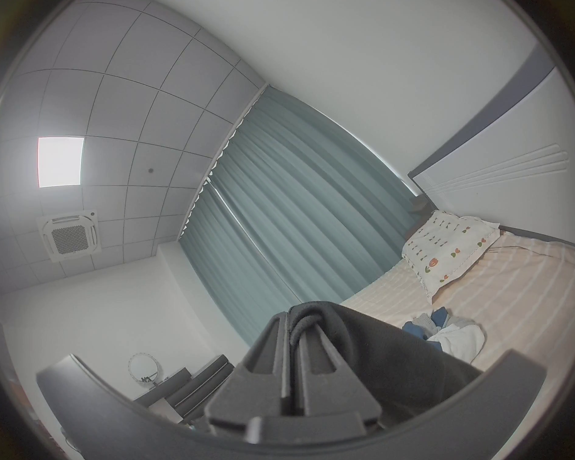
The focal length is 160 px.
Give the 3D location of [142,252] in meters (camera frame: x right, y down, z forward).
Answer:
(-2.833, 0.433, 2.398)

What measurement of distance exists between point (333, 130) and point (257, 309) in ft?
8.321

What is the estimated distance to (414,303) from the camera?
0.581 m

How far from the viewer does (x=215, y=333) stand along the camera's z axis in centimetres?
228.5

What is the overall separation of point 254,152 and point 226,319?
2835 mm

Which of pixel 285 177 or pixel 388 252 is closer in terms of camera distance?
pixel 388 252

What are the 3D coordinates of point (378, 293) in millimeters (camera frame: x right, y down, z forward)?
(629, 436, 958)

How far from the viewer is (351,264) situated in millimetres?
1561

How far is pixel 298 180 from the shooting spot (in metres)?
1.703

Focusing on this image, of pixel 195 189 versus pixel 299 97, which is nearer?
pixel 299 97

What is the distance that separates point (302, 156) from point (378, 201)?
92.5 centimetres

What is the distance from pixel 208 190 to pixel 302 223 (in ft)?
5.492

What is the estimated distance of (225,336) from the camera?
235.6cm

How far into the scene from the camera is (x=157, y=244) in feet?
8.591

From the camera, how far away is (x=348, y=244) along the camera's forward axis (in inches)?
61.30

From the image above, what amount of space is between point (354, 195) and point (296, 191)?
630mm

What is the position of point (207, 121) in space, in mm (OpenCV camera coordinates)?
(-1013, -1384, 1644)

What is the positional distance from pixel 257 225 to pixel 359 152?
4.766 ft

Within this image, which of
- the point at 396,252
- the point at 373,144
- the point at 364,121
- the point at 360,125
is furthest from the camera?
the point at 396,252

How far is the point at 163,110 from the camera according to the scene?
44.89 inches

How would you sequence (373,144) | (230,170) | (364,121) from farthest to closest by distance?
(230,170)
(373,144)
(364,121)

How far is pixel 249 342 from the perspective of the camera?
244.5cm

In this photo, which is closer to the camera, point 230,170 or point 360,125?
point 360,125
